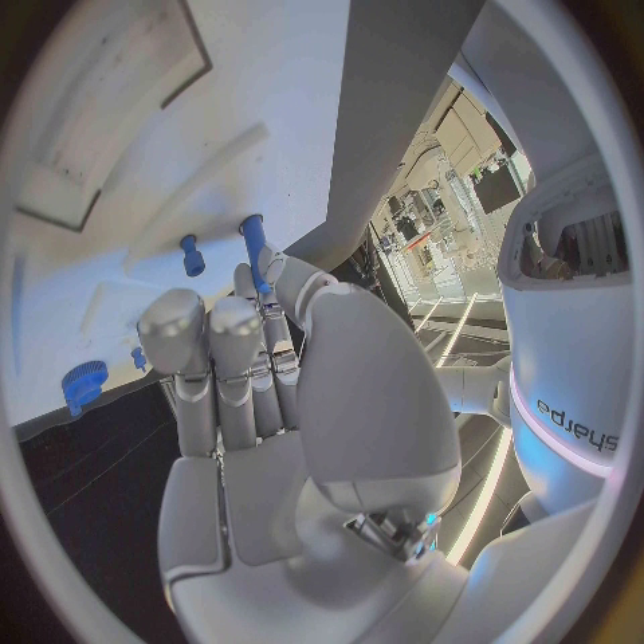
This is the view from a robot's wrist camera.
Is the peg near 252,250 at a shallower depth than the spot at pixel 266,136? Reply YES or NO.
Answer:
NO.
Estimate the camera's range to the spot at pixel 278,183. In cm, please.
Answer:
About 11.7 centimetres.
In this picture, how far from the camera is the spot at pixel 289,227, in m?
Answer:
Approximately 0.185 metres.
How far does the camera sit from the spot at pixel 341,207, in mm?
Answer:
229 millimetres from the camera.
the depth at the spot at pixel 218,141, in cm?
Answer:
I'd say 6.2 centimetres.
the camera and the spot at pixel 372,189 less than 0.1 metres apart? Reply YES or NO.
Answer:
NO.
